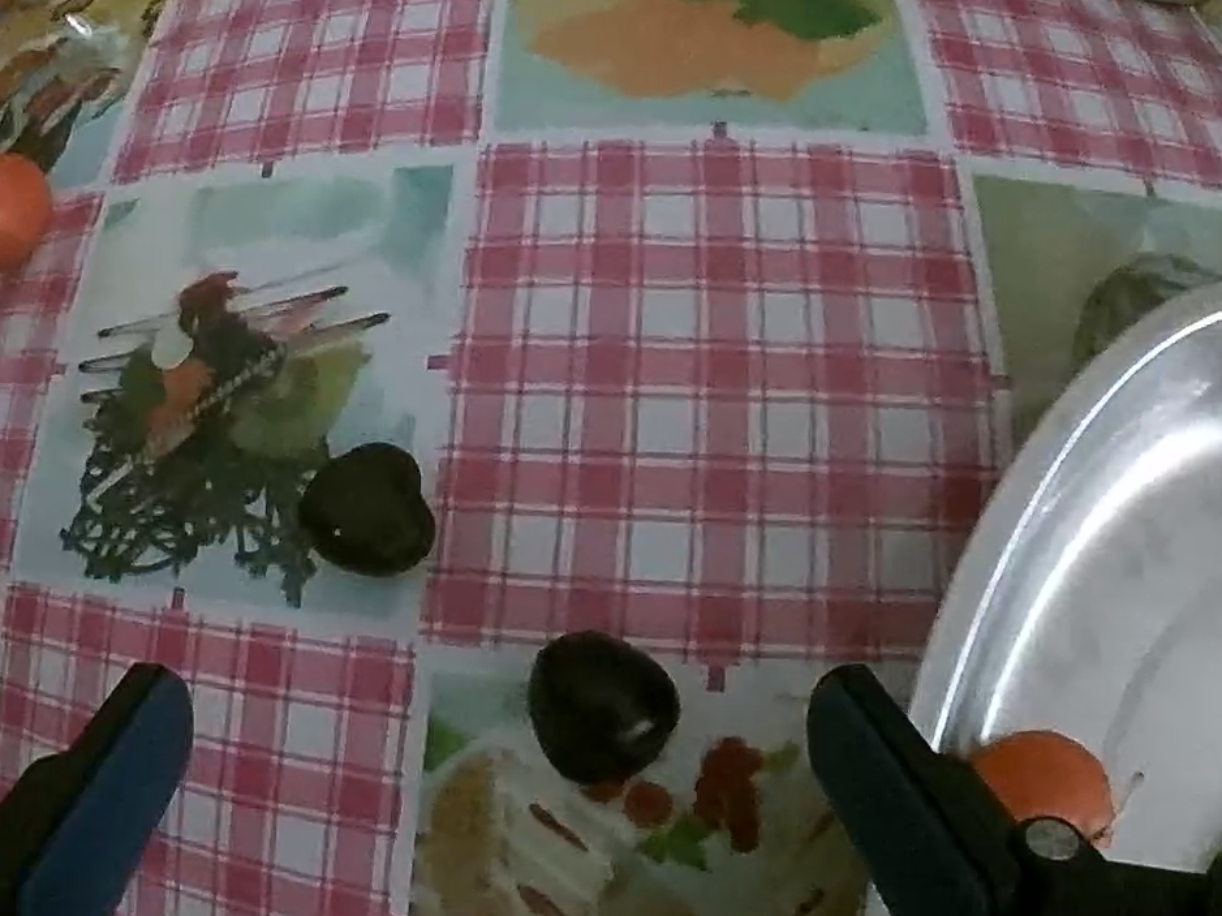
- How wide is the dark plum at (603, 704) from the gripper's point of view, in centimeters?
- Close to 2.7 centimeters.
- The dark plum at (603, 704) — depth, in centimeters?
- 12.9 centimeters.
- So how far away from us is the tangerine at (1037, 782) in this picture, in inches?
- 4.0 inches or so.
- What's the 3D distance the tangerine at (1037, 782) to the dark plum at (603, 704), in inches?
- My estimate is 3.1 inches.
